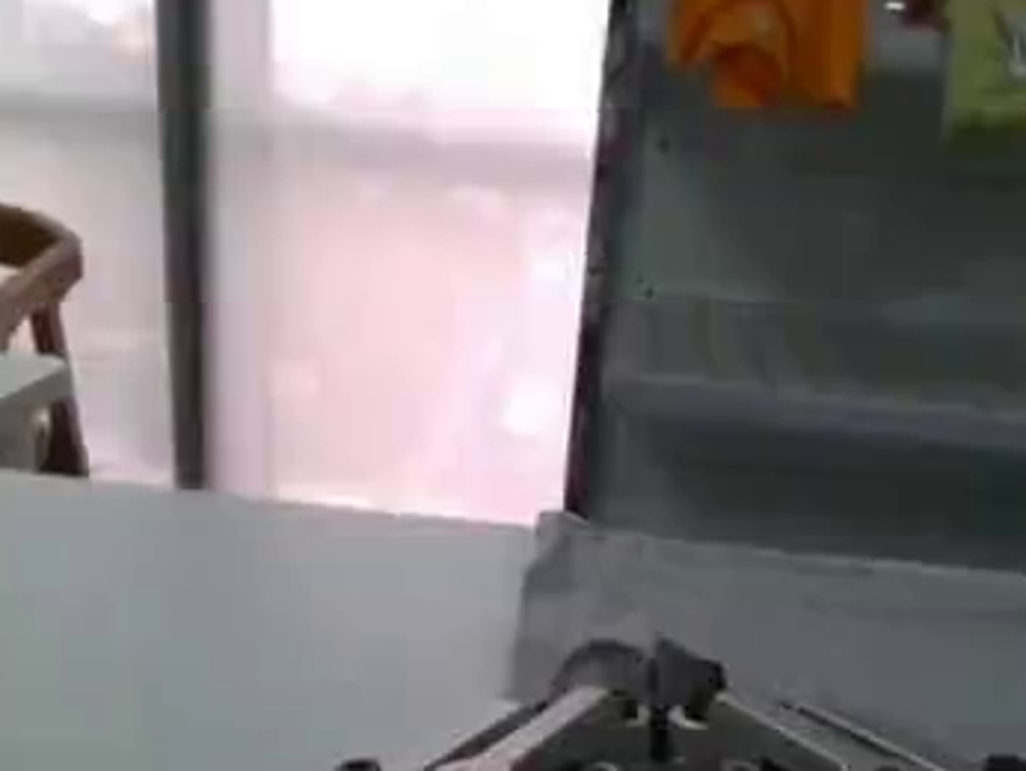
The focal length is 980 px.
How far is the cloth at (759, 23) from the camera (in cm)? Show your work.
Physical size ≈ 17.8 cm
Endpoints: (671, 23), (864, 23)
Apparent size = 864 - 671 = 193 px
Depth = focal length * physical size / apparent size = 980 * 17.8 / 193 = 90.4 cm
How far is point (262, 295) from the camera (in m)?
1.64
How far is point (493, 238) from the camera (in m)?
1.56
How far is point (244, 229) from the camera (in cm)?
160.7
